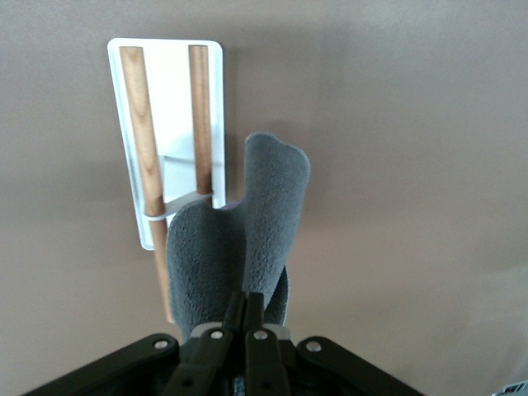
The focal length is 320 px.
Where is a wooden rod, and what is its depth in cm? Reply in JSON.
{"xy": [199, 57], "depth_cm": 22.7}
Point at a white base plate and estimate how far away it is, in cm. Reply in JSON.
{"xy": [166, 55], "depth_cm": 31.0}
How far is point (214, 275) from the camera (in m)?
0.179
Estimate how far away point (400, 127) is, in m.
0.412
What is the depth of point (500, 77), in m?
0.409
